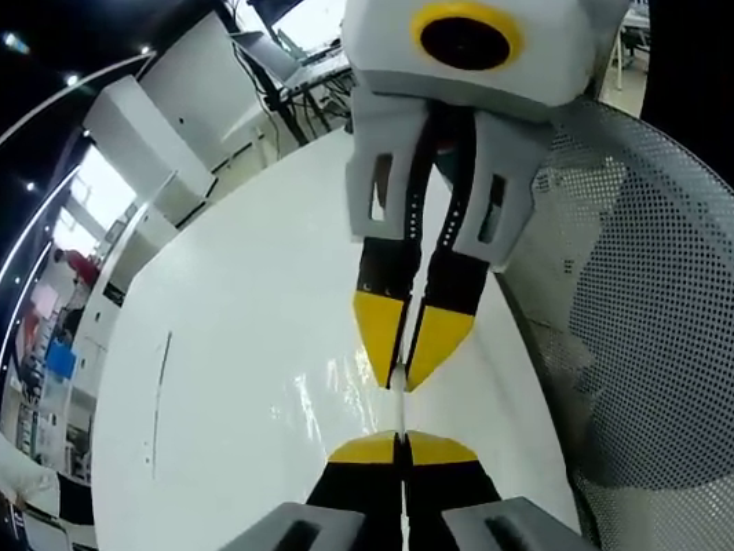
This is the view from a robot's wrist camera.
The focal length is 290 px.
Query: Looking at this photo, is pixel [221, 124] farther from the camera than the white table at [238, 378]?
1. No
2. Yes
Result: 2.
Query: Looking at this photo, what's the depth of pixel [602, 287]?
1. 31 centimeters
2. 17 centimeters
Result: 2.
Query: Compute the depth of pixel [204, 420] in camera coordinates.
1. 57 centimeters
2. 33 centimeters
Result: 2.
